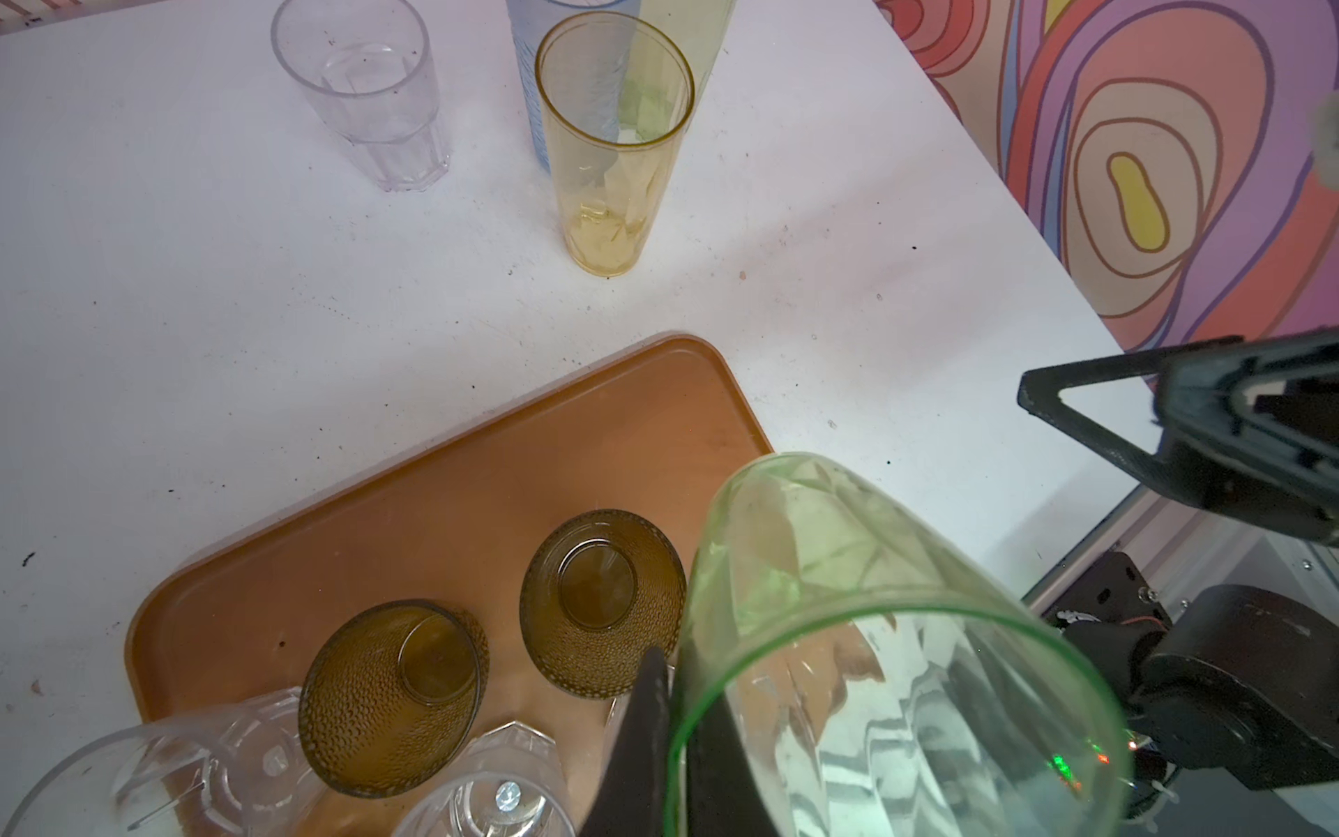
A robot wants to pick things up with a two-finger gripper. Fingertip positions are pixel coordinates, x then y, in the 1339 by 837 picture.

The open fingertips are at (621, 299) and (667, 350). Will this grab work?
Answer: No

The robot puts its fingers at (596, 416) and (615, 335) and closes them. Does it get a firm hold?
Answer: Yes

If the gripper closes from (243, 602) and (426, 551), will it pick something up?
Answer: No

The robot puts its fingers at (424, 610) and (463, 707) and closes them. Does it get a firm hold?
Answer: No

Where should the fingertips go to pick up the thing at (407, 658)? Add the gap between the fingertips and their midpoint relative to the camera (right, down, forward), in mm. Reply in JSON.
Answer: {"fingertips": [[381, 592], [468, 753]], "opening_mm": 90, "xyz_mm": [-131, 128, 247]}

